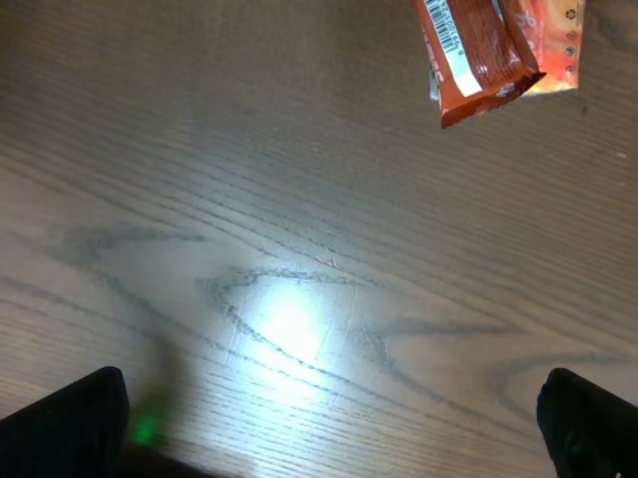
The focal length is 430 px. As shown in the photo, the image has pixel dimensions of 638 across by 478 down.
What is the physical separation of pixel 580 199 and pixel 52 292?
1.137ft

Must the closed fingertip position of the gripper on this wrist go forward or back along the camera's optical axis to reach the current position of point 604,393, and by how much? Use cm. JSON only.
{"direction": "back", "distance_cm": 1.9}

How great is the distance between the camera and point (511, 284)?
28.3 cm

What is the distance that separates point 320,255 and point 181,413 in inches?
6.35

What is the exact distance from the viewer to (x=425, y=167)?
260 millimetres

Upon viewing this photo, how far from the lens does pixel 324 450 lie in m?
0.329

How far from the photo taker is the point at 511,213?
0.268 metres

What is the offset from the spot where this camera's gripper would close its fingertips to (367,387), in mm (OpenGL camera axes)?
(33, -73, -214)

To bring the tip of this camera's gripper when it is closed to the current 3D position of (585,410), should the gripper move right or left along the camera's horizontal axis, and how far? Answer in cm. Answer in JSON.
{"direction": "right", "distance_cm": 4.7}

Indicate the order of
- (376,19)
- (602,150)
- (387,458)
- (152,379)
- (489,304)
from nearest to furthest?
(376,19), (602,150), (489,304), (152,379), (387,458)

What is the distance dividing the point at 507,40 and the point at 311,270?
6.61 inches

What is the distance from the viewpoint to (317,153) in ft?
0.846

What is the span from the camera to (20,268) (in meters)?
0.283

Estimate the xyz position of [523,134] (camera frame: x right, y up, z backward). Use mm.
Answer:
(122, 62, -253)

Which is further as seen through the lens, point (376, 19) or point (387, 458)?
point (387, 458)

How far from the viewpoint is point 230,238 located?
275 mm

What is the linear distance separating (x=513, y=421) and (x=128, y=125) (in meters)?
0.335

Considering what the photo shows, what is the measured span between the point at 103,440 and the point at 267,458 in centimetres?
27.6

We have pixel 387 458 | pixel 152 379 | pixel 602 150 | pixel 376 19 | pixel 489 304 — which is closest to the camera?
pixel 376 19

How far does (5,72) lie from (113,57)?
0.204 ft

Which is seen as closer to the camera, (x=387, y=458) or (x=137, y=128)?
(x=137, y=128)

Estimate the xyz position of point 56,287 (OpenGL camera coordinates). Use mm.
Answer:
(-173, -32, -288)

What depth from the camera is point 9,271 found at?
0.284 metres

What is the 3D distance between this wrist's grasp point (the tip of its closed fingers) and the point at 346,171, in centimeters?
18.3

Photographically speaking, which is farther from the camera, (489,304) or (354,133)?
(489,304)

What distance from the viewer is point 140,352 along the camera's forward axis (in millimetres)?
302

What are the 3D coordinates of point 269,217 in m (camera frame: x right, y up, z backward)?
(-0.031, 0.014, -0.271)
